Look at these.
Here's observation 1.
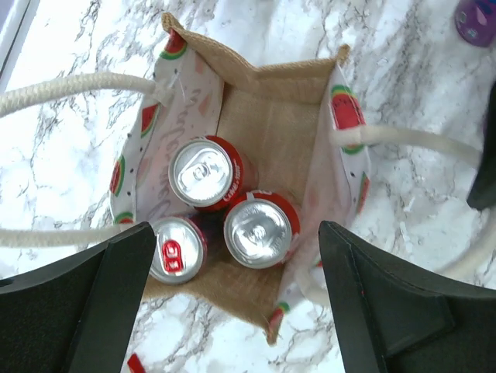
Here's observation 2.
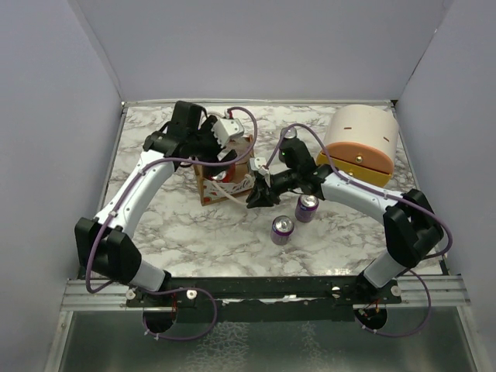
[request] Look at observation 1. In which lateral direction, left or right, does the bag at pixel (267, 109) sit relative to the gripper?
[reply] Right
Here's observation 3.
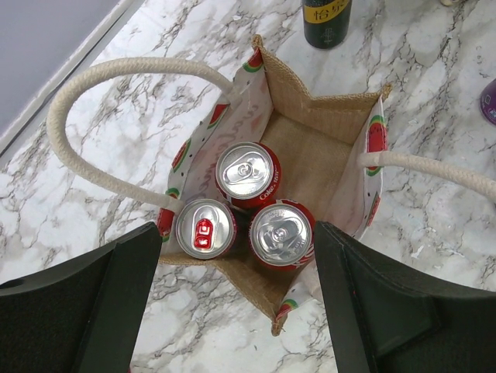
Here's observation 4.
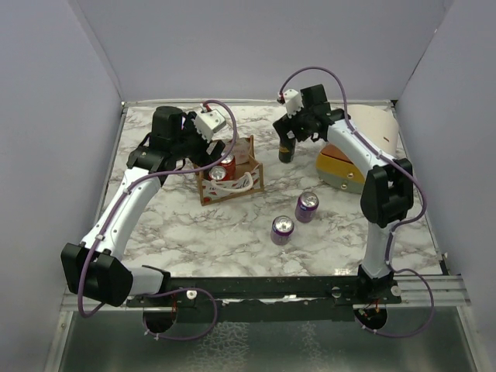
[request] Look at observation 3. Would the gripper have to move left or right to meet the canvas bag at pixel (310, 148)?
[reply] Right
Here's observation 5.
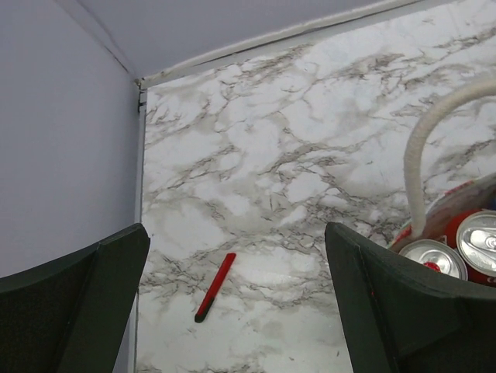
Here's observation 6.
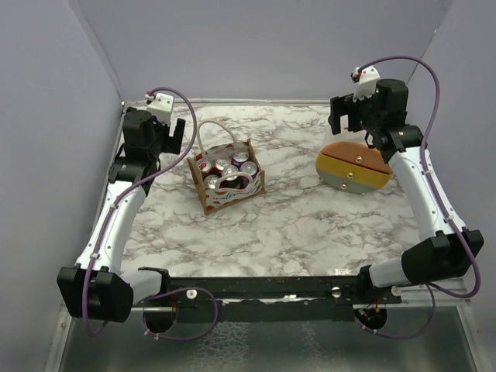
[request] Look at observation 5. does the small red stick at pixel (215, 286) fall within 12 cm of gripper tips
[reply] No
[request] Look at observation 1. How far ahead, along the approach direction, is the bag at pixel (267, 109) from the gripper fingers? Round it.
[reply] 21 cm
